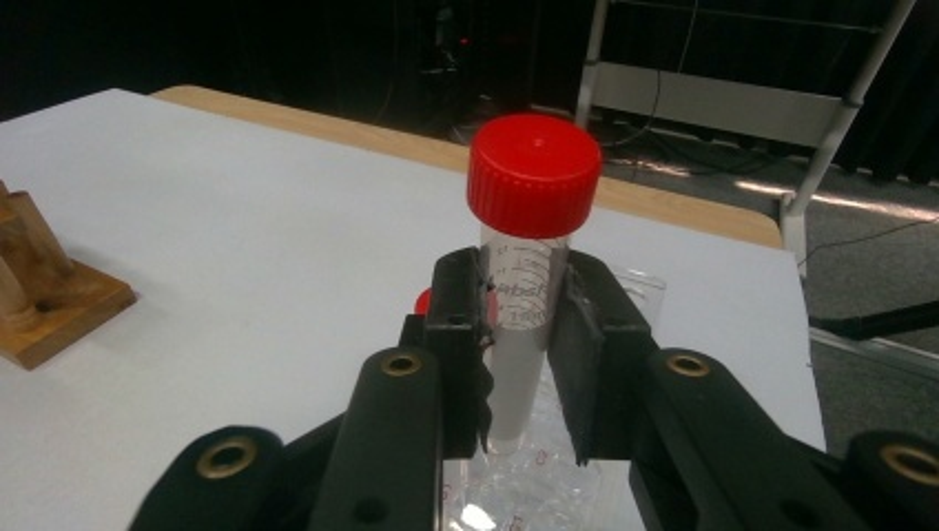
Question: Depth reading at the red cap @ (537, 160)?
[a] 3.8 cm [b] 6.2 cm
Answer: [b]

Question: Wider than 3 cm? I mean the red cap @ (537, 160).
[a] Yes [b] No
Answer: [b]

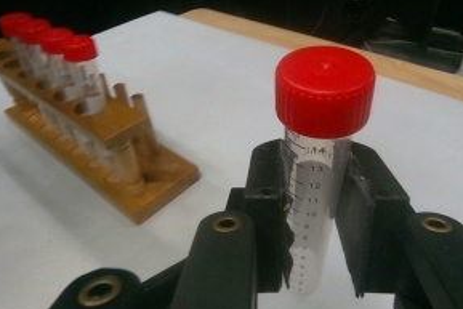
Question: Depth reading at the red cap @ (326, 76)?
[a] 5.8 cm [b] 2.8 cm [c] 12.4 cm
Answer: [a]

